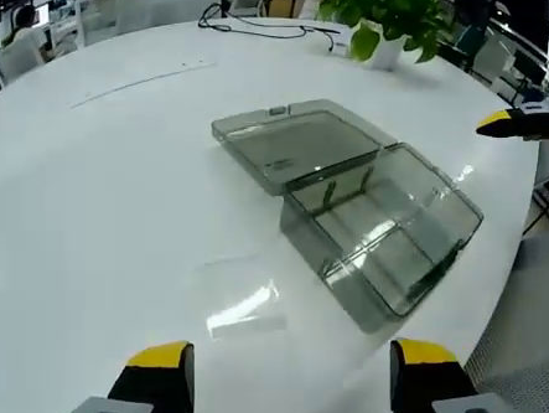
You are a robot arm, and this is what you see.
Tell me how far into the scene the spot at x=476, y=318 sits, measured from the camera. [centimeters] 16.6 cm.
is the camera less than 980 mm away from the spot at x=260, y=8 No.
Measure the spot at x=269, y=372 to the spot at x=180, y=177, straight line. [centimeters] 18.1 cm.
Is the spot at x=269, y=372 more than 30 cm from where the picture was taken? No.
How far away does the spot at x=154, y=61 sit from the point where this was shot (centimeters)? 44.9 cm.
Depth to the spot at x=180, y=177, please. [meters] 0.232 m.
